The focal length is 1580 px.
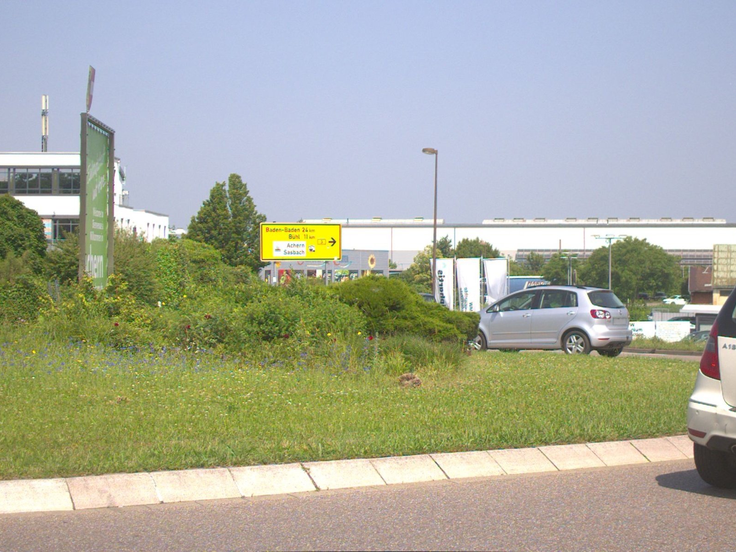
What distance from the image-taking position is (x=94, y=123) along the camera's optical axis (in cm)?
2098

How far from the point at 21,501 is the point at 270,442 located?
7.54 feet

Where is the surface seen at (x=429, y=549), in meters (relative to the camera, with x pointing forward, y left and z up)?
(8.00, -0.31, -1.37)

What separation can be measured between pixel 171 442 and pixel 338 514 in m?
2.10

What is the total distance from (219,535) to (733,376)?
3.24m

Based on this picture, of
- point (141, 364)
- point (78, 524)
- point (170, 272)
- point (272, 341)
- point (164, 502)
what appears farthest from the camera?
point (170, 272)

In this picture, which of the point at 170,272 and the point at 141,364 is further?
the point at 170,272

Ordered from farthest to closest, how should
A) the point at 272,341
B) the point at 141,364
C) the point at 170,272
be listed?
the point at 170,272 → the point at 272,341 → the point at 141,364

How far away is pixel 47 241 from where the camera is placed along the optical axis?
188ft

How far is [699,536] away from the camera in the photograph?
28.1 feet

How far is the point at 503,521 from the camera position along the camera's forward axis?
8862mm

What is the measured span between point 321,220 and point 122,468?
36.9 meters

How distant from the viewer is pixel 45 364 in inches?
550

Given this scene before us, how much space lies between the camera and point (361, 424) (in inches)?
473

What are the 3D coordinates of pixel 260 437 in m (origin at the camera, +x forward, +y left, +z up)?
(11.04, 0.75, -1.12)

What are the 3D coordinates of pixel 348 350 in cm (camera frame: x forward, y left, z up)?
(1592, 19, -75)

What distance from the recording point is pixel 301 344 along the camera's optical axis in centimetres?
1686

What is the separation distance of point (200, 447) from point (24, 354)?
441 cm

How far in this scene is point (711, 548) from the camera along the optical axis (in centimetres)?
818

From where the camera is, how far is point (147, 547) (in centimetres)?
789

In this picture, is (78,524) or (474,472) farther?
(474,472)

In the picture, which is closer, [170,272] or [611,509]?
[611,509]

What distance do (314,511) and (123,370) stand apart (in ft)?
18.3
